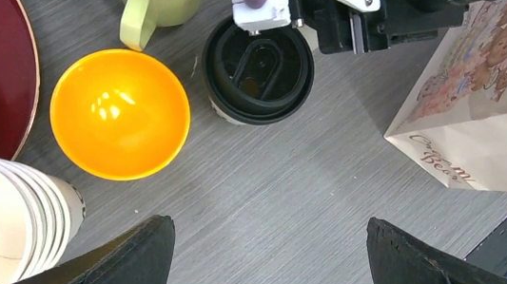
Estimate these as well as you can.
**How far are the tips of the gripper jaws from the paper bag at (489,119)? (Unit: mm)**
232 mm in a straight line.

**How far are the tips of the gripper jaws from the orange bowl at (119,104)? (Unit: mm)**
256 mm in a straight line.

